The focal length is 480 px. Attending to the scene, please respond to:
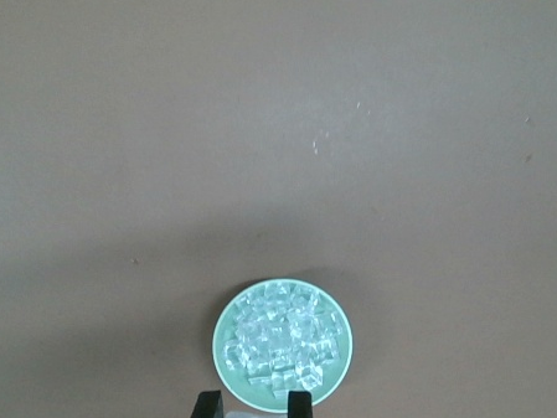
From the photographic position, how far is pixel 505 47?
48.9 cm

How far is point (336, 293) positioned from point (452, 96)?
23.4 centimetres

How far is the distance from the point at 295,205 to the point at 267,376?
0.574 feet

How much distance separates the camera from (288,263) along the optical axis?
1.634 ft

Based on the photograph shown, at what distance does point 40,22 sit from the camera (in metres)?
0.472

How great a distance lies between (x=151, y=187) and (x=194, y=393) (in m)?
0.224

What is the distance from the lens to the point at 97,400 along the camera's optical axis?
0.502 meters

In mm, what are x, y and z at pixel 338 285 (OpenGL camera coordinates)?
(63, -81, -502)

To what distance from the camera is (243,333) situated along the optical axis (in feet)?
1.527

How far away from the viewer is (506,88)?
492mm

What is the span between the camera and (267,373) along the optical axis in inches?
18.48

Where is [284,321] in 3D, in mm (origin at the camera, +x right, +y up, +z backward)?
(6, -112, -470)

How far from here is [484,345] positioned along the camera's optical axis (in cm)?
51.2

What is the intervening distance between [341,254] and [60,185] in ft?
0.963

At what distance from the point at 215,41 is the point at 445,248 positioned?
0.315 meters

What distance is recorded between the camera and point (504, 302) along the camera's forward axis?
1.670ft

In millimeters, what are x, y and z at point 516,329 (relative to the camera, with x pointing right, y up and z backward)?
(261, -132, -512)

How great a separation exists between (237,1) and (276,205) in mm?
200
